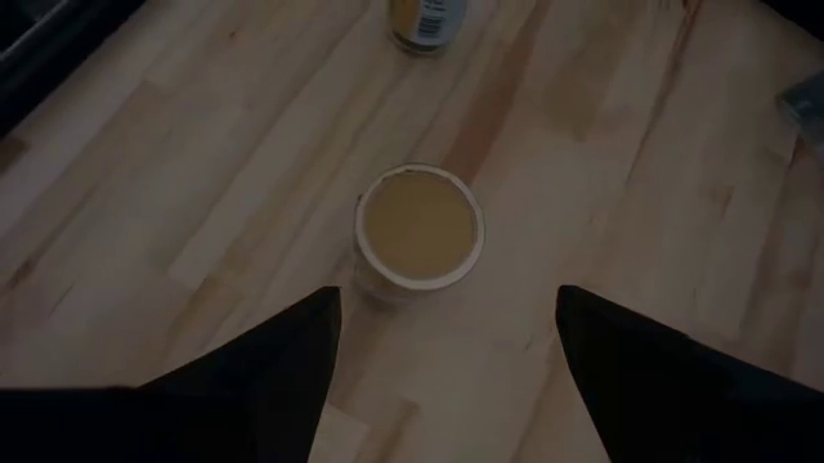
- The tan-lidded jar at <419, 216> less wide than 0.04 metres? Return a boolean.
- False
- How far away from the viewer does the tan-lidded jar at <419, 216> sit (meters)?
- It's about 0.187 metres away.
